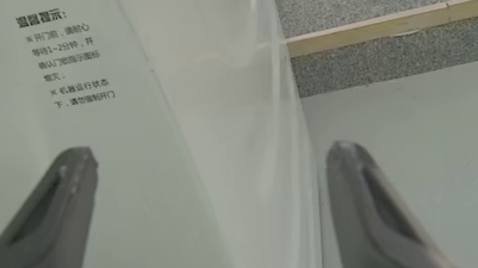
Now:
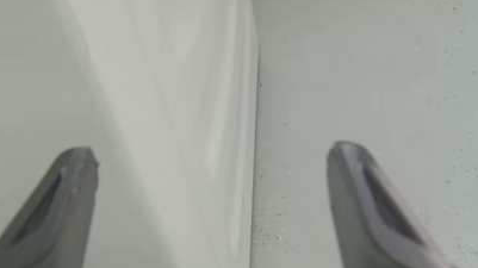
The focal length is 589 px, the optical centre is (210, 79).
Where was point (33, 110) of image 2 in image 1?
[178, 251]
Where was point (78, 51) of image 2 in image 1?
[212, 210]
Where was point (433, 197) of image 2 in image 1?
out of view
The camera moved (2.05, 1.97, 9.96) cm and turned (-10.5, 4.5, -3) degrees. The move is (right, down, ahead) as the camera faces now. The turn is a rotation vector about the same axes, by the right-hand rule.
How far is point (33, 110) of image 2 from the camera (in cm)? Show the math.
In image 1: (178, 251)
Lens distortion: small
Without the rotation = (178, 251) rotated by (10.5, -4.5, 3) degrees = (127, 136)
Parallax in x = 127 - 33 = 94 px
Pixels from centre = 127 - 210 = -83 px
Depth = (focal length * move right - pixels from centre * move ahead) / parallax = (589 * 2.05 - (-83) * 9.96) / 94 = (1207.45 - (-826.68)) / 94 = 2034.13 / 94 = 21.6 cm
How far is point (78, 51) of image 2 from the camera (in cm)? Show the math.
In image 1: (212, 210)
Lens distortion: small
Without the rotation = (212, 210) rotated by (10.5, -4.5, 3) degrees = (162, 99)
Parallax in x = 162 - 78 = 84 px
Pixels from centre = 162 - 210 = -48 px
Depth = (focal length * move right - pixels from centre * move ahead) / parallax = (589 * 2.05 - (-48) * 9.96) / 84 = (1207.45 - (-478.08)) / 84 = 1685.53 / 84 = 20.1 cm
